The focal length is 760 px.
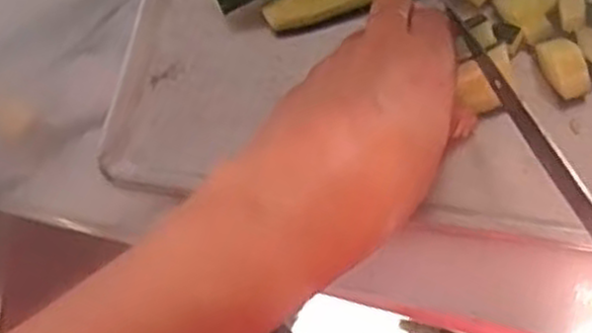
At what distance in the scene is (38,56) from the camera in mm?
400

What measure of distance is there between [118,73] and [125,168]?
0.050 m

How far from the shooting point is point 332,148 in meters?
0.274

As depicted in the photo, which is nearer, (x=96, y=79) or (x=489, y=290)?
(x=489, y=290)

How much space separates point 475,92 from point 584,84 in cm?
5.3

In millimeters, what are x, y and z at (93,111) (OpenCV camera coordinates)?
(-95, -28, 385)

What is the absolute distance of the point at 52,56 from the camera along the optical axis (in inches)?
15.66

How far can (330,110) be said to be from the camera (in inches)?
11.02

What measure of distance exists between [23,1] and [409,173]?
0.766ft

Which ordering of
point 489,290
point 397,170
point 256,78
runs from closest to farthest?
point 397,170
point 489,290
point 256,78

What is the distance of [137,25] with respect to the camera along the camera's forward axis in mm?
395

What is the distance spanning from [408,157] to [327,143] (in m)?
0.033

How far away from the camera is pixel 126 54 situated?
39.1 cm

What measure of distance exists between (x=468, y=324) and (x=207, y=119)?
0.158m

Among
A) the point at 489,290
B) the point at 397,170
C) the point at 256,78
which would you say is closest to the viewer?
the point at 397,170

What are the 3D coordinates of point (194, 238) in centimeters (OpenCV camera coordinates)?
(-3.3, 2.4, 26.9)

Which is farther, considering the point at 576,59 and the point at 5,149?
the point at 5,149

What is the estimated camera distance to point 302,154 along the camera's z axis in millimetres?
274

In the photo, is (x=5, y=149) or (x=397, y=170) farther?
(x=5, y=149)

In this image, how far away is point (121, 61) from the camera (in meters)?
0.391

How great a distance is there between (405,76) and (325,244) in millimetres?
71

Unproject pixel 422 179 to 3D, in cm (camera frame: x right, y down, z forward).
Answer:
(4.9, 0.5, 29.2)

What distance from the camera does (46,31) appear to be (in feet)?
1.319
